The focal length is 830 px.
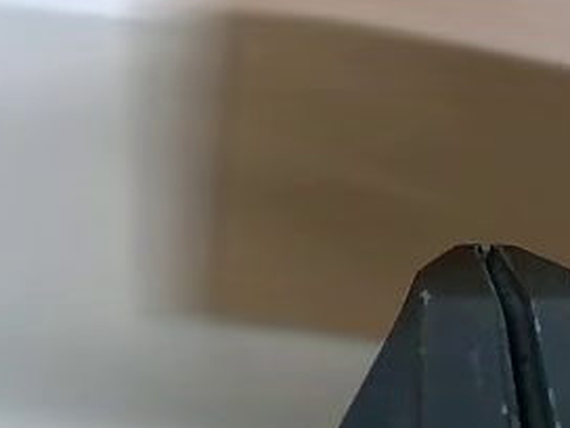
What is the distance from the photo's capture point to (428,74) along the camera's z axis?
0.092m

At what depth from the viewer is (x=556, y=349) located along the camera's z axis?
6.5 centimetres

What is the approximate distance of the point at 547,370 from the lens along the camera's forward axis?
63 mm

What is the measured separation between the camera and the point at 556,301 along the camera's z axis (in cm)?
7.0

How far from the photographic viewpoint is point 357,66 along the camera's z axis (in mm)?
93
